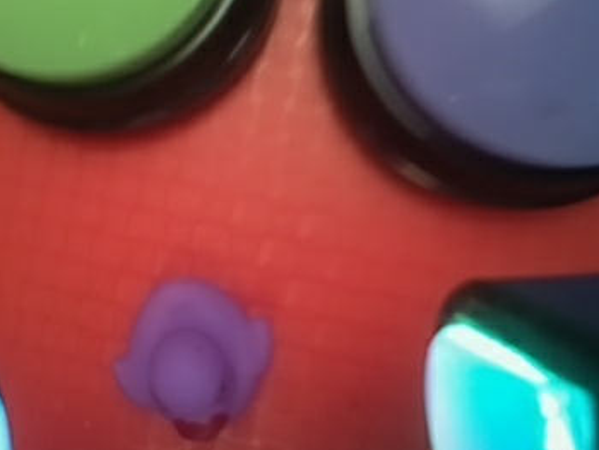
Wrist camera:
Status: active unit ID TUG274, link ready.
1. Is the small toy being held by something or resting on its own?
Resting on its own
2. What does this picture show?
It shows a blurry close-up from above of a small purple duck-like toy on a red surface, with green, bluish-purple and turquoise objects around it.
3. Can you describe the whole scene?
A small purple toy that looks like a rubber duck sits on a red surface with a faint grid pattern. Above it are two round, black-rimmed objects, one with a green top and one with a bluish-purple top. A shiny turquoise and black object is partly visible at the lower right, and the picture is a bit blurry.
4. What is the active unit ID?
TUG274
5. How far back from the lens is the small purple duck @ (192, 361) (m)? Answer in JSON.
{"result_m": 0.118}
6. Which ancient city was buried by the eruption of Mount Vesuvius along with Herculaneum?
Pompeii
